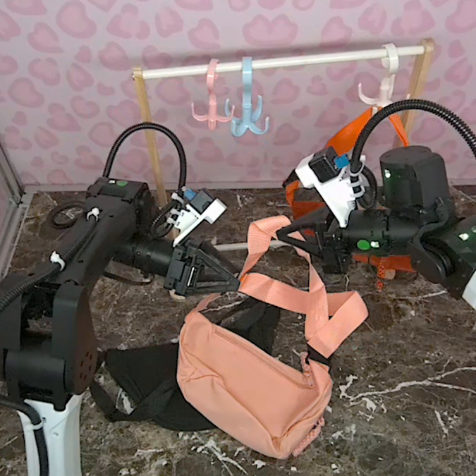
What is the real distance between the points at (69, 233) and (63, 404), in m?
0.20
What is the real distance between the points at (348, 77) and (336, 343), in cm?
55.7
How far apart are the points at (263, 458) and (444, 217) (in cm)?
49.5
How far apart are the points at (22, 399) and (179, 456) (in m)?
0.36
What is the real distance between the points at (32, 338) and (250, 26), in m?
0.69
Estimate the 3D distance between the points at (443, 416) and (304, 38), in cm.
72.0
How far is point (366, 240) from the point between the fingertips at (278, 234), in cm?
13.1
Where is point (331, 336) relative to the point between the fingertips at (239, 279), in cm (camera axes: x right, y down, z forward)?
13.6, 8.5, 0.2
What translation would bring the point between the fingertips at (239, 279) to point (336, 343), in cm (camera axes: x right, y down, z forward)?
14.3, 9.4, 0.0
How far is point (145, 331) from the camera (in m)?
0.99
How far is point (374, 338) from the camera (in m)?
0.98
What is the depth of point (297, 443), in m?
0.83
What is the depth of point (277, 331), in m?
0.99
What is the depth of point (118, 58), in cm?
101.9
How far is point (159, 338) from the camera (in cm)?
98.6
